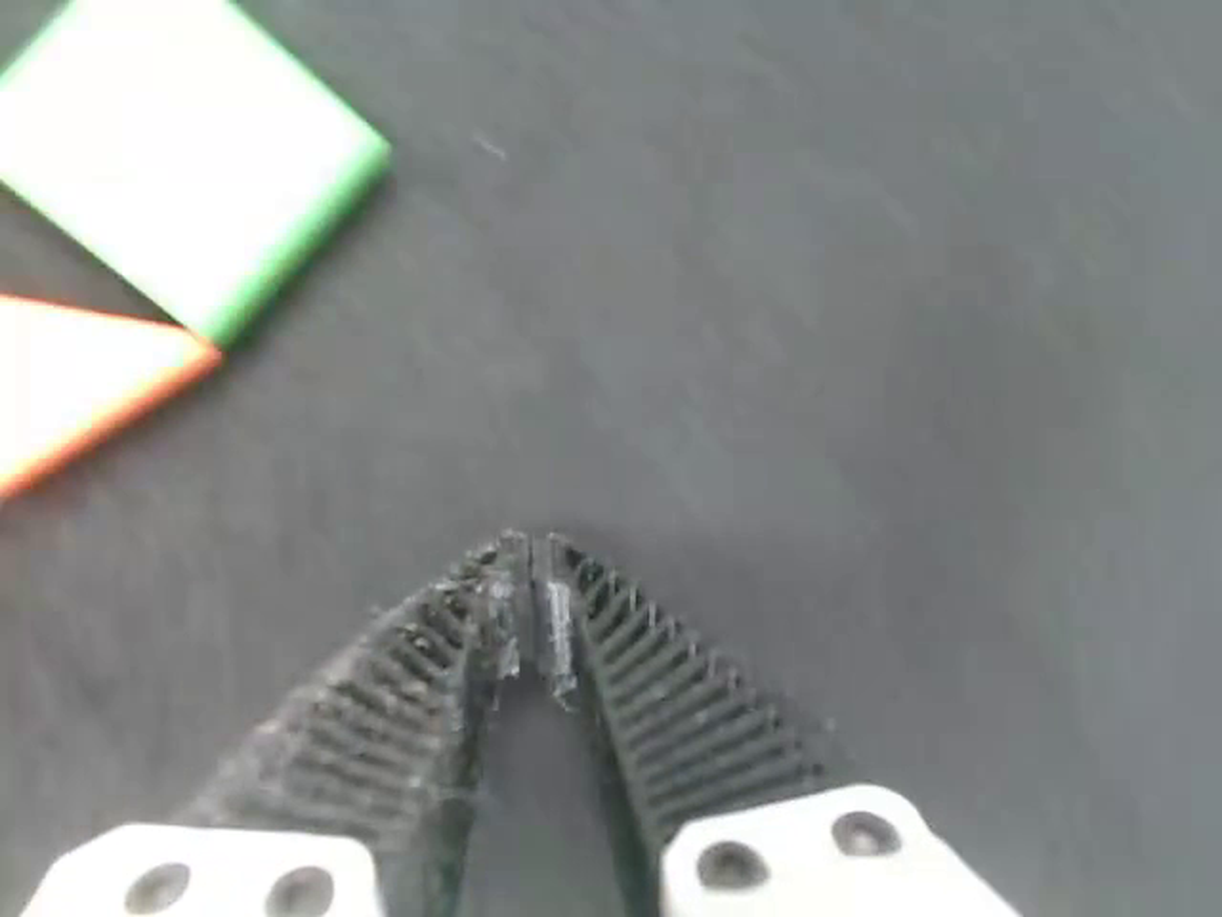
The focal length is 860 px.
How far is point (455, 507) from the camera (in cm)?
13.5
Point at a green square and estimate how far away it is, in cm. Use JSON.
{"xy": [180, 144], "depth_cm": 11.9}
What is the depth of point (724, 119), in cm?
14.4
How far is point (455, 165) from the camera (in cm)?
13.4
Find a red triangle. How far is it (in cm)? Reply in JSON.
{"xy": [83, 371], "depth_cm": 11.7}
